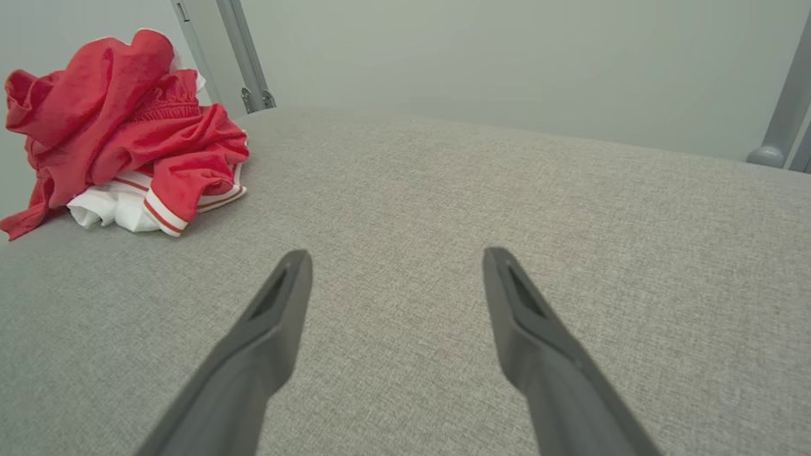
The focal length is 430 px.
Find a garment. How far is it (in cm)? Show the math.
Location: (121, 134)
Endpoints: (120, 40), (124, 227)
Size in the image = √((124 − 120)² + (227 − 40)²) = 187 px
Actual size ≈ 16.2 cm
Distance from the camera = focal length × actual size ÷ size in the image = 430 × 16.2 ÷ 187 = 37.3 cm
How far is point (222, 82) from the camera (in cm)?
99.1
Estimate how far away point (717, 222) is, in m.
0.256
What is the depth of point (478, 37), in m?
0.678
